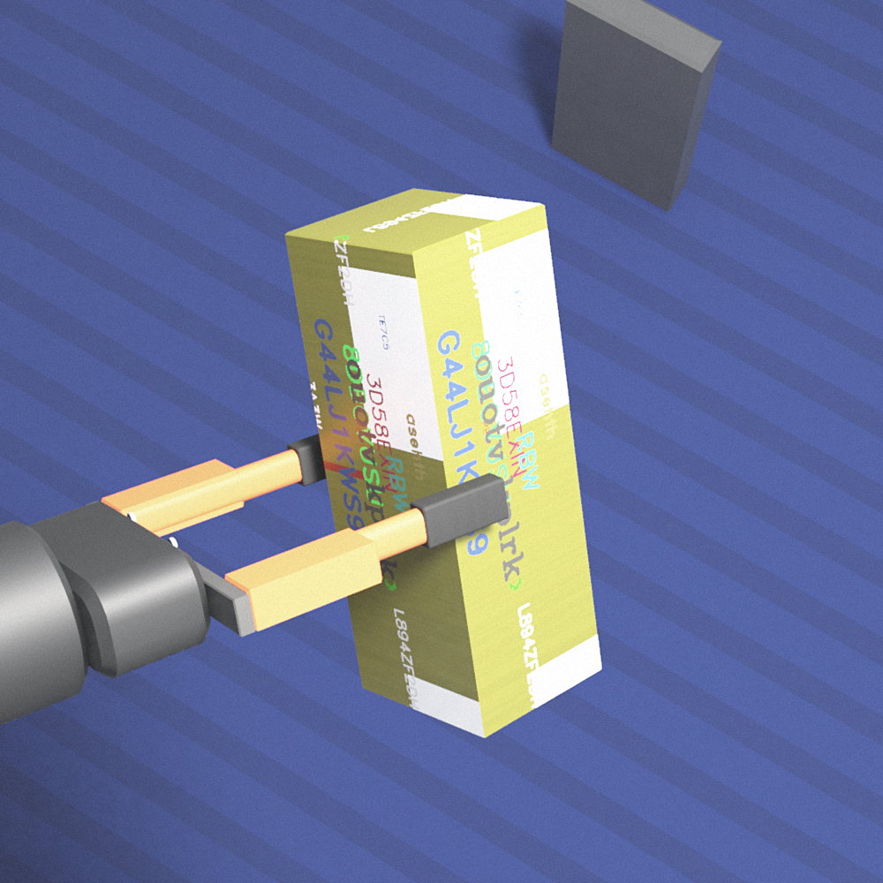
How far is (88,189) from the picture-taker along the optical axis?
180.3cm

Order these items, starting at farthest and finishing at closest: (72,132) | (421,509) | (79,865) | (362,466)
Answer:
1. (72,132)
2. (79,865)
3. (362,466)
4. (421,509)

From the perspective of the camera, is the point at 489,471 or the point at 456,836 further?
the point at 456,836

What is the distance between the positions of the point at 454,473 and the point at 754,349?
1083 mm

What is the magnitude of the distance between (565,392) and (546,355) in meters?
0.02

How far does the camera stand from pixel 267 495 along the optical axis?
1711mm

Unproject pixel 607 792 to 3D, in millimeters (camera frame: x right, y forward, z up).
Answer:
(137, 1629, -291)

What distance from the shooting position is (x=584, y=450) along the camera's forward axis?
172.1 centimetres

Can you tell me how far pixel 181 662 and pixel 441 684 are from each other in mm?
947

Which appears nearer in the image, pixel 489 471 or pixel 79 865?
pixel 489 471

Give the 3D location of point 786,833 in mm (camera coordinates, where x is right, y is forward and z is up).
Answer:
(284, 1617, -323)

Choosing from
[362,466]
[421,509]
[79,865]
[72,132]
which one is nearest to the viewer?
[421,509]

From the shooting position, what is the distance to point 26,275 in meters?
1.78

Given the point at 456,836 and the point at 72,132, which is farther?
the point at 72,132

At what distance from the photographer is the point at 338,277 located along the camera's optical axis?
0.71 metres

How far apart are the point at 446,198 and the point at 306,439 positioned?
0.11 metres

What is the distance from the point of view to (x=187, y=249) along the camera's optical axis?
178.4cm

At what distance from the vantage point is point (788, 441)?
1.72 meters

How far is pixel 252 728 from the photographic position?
1648 mm

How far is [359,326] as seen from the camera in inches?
28.00

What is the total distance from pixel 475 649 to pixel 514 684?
0.03 m

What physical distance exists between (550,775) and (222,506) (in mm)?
933

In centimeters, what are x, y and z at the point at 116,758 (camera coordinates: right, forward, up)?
(-27.2, 164.1, -26.4)
